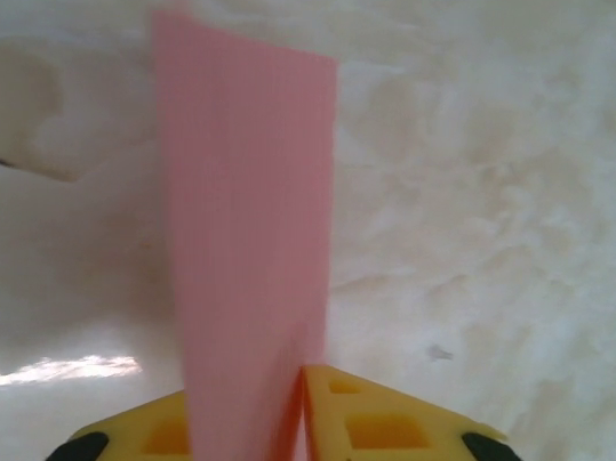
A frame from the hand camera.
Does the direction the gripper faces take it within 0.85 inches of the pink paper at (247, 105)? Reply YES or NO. NO
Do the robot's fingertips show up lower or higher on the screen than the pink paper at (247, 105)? lower
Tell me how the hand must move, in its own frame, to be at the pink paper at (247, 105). 0.4 inches to the left / 1.9 inches up / 1.7 inches forward
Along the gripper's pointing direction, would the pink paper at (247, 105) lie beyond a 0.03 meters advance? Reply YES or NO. YES
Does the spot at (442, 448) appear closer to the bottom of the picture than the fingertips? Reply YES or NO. YES
